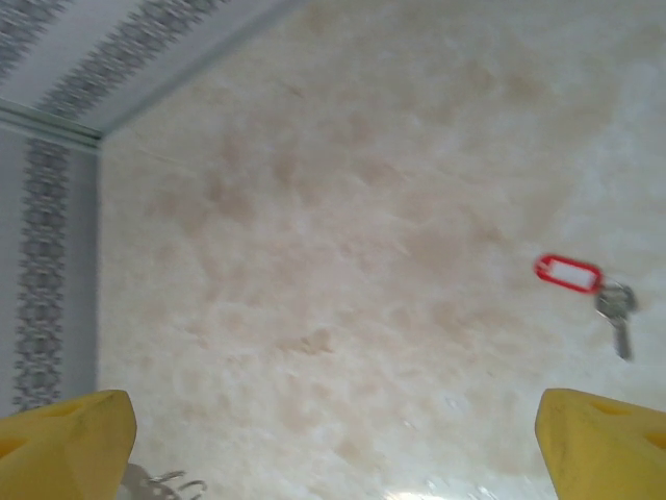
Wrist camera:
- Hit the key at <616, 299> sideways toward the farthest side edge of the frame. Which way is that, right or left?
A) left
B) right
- A
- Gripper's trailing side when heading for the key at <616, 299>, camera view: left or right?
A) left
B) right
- A
